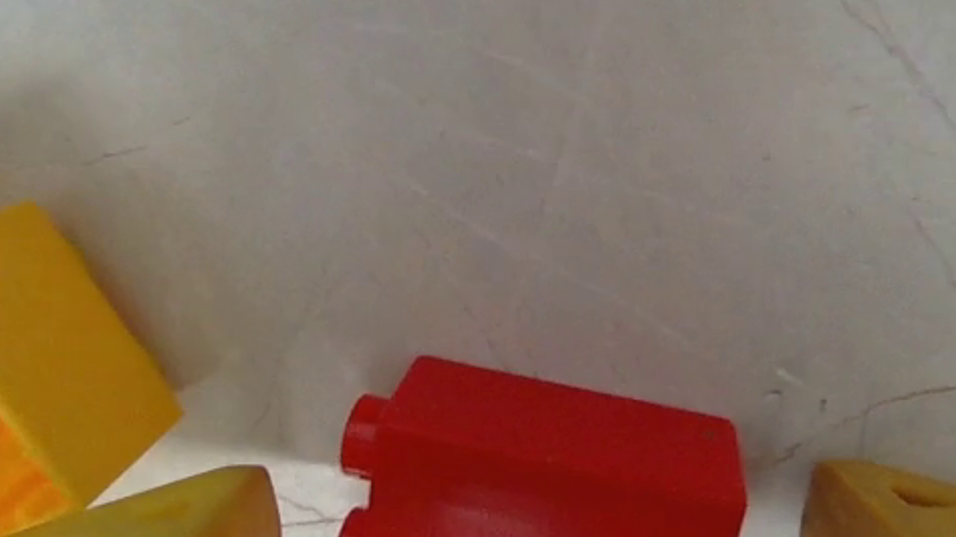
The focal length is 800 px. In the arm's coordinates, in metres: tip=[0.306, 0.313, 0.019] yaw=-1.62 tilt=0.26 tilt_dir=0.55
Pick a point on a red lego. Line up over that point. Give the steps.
Red lego: pixel (541, 531)
Where the gripper would land: (539, 507)
Error right in the image ≈ 0.001 m
Error up in the image ≈ 0.004 m
Image right, in the arm's axes = (cos(yaw), sin(yaw)) = (cos(-1.62), sin(-1.62)) = (-0.049, -0.999)
Image up, in the arm's axes = (-sin(yaw), cos(yaw)) = (0.999, -0.049)
Move = error right × image right + error up × image up = 0.001 × (-0.049, -0.999) + 0.004 × (0.999, -0.049) = (0.004, -0.001) m
Target = tip + move = (0.306, 0.313) + (0.004, -0.001) = (0.310, 0.312) m
Length of the move = √(0.004² + (-0.001)²) = 0.004 m
Already lined up (within 0.02 m)? 0.004 < 0.02, so yes
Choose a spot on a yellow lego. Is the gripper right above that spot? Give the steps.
Yellow lego: pixel (3, 368)
Where the gripper would land: (539, 507)
Error right in the image ≈ -0.052 m
Error up in the image ≈ 0.022 m
Image right, in the arm's axes = (cos(yaw), sin(yaw)) = (cos(-1.62), sin(-1.62)) = (-0.049, -0.999)
Image up, in the arm's axes = (-sin(yaw), cos(yaw)) = (0.999, -0.049)
Move = error right × image right + error up × image up = -0.052 × (-0.049, -0.999) + 0.022 × (0.999, -0.049) = (0.025, 0.051) m
Target = tip + move = (0.306, 0.313) + (0.025, 0.051) = (0.331, 0.364) m
Length of the move = √(0.025² + 0.051²) = 0.057 m
Lined up (within 0.02 m)? 0.057 ≥ 0.02, so no
